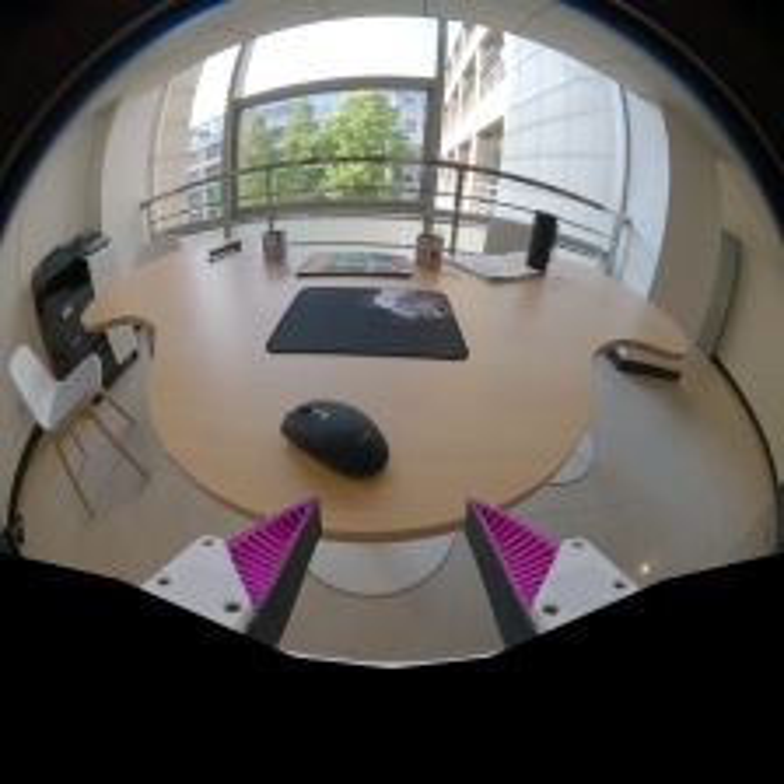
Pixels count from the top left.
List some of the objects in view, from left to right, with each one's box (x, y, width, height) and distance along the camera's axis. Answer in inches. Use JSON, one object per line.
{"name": "white chair", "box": [133, 234, 49, 123], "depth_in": 49.1}
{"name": "black mouse pad", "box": [266, 287, 203, 73], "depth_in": 19.3}
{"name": "black computer mouse", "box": [280, 399, 108, 81], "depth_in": 10.3}
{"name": "book", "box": [298, 252, 115, 24], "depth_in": 28.8}
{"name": "book", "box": [444, 252, 98, 28], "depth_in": 32.4}
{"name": "white chair", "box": [483, 217, 49, 39], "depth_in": 59.1}
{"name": "black cylindrical speaker", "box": [528, 210, 28, 60], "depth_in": 31.8}

